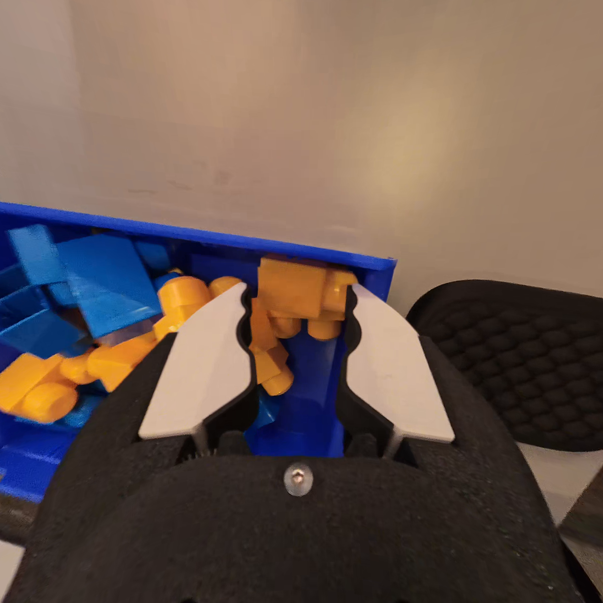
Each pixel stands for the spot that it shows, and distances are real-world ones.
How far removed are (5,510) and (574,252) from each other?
3341 mm

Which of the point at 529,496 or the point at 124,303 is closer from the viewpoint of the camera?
the point at 529,496

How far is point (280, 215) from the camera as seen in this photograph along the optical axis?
7.89 inches

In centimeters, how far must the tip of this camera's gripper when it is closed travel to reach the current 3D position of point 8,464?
28.1

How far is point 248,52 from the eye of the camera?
0.560 ft

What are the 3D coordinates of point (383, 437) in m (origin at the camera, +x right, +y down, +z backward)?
(0.021, 0.035, -0.065)

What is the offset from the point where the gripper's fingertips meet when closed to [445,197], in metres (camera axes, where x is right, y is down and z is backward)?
(0.103, -0.066, -0.035)

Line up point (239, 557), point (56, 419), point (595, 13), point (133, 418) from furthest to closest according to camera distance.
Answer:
point (56, 419), point (595, 13), point (133, 418), point (239, 557)

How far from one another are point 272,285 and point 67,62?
236 millimetres

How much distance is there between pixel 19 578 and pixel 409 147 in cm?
23.3

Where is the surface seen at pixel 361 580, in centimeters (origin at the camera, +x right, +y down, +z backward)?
(0.9, 4.2, -3.8)

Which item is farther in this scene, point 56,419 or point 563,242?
point 56,419

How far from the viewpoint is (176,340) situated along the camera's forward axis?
0.088m

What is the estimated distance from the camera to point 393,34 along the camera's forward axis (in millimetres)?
156

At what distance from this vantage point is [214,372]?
7.6 cm

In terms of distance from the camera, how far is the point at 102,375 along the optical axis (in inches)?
7.49

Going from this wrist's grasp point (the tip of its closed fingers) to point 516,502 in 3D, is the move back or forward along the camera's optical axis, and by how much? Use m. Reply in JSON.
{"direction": "back", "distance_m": 0.094}

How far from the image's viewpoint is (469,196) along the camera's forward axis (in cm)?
17.7

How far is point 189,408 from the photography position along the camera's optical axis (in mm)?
66

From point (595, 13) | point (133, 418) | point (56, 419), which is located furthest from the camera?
point (56, 419)

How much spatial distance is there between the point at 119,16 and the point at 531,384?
0.398m

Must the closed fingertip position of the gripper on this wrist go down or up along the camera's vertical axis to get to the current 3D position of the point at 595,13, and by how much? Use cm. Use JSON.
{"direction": "up", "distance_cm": 15.2}

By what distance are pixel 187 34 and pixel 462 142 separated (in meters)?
0.200

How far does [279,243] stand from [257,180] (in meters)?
0.117

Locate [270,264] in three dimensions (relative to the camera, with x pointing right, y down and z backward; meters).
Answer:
(-0.017, -0.021, -0.143)

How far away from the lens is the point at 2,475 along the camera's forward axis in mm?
198
